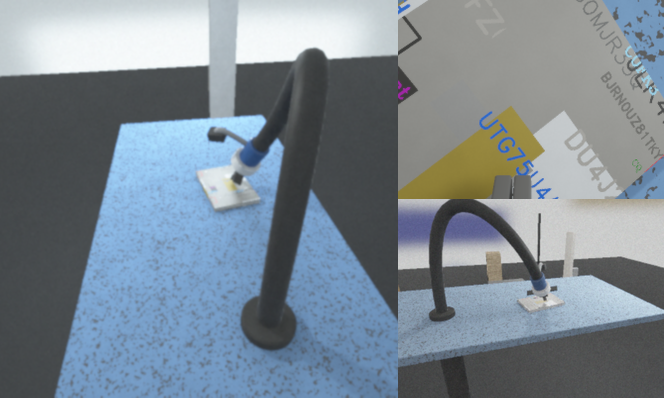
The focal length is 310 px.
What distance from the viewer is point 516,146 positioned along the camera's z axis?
5.08 inches

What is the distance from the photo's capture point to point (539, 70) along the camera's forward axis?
13.1cm

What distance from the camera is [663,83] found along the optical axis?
157mm

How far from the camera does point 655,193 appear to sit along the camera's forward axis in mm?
157

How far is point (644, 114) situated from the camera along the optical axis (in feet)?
0.465

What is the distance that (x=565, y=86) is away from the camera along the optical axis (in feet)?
0.437

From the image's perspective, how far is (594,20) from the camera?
13.6 cm

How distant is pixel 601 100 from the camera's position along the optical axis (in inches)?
5.40

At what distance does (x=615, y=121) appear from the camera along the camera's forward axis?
139mm
